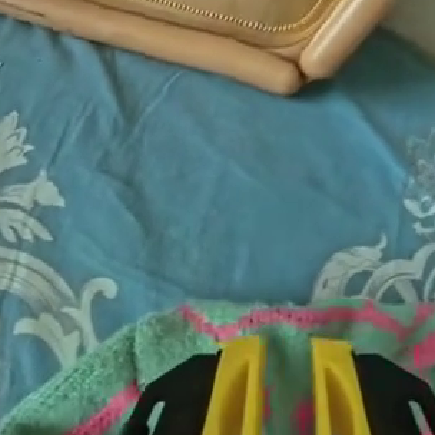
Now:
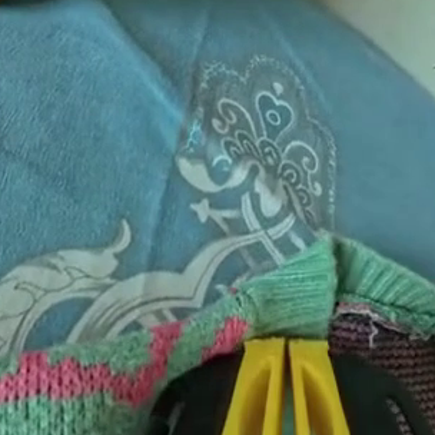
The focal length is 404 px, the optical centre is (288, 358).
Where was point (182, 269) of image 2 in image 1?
[411, 258]
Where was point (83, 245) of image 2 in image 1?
[365, 243]
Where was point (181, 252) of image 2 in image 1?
[409, 249]
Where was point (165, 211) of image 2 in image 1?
[400, 227]
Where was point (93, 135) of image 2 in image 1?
[362, 184]
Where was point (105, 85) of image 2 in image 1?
[362, 153]
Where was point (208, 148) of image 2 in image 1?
[418, 192]
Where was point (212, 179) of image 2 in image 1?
[421, 210]
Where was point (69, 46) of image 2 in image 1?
[337, 127]
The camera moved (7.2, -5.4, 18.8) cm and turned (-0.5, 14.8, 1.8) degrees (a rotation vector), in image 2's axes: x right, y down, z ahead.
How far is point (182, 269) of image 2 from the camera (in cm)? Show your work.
In image 1: (411, 258)
Lens distortion: too large to triangulate
Depth by eye ≈ 20.1 cm
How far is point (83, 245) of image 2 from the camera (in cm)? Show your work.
In image 1: (365, 243)
Lens distortion: too large to triangulate
Depth by eye ≈ 17.2 cm
